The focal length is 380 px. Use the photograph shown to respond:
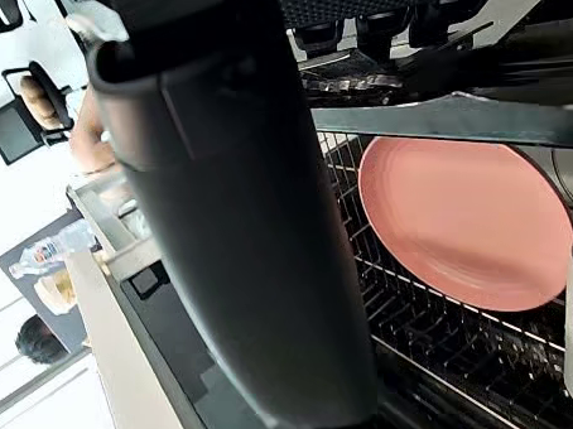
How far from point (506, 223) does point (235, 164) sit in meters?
0.378

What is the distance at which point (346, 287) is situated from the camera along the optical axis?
71 millimetres

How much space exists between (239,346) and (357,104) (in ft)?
0.314

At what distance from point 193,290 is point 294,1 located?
2.24 inches

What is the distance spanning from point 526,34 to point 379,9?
2.77 inches

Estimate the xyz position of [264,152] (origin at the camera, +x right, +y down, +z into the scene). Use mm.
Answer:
(-3, -9, 52)

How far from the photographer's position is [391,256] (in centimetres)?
52.2

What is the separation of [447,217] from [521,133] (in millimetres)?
316

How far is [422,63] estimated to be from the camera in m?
0.127

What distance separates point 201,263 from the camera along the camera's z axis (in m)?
0.060

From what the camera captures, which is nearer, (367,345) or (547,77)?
(367,345)

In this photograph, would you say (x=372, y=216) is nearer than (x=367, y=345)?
No

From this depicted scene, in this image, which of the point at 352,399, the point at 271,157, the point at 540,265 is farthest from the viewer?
the point at 540,265

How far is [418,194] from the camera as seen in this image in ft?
1.426

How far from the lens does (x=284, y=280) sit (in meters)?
0.061

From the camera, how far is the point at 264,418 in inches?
3.19

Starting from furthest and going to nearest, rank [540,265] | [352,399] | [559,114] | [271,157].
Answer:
[540,265] → [559,114] → [352,399] → [271,157]

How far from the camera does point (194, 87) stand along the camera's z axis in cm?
4.8

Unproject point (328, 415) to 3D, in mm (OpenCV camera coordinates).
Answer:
(8, 41, 80)

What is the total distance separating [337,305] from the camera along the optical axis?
0.228ft

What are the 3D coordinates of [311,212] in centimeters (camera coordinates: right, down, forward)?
(0.4, 0.0, 6.1)

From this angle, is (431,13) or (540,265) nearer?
(431,13)

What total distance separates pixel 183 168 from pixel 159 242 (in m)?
0.016
